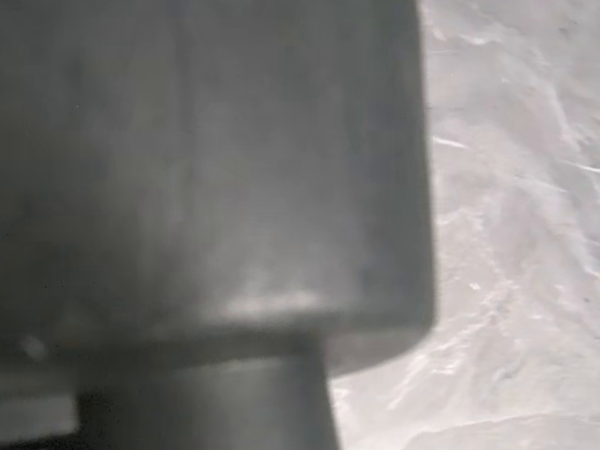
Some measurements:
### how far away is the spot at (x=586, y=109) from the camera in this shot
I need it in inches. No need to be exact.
15

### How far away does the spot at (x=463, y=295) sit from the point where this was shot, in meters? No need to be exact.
0.30

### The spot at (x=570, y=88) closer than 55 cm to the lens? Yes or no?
yes

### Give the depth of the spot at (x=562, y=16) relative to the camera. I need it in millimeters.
415

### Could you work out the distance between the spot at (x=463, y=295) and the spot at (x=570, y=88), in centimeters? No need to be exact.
16

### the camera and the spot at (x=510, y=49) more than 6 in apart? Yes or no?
yes

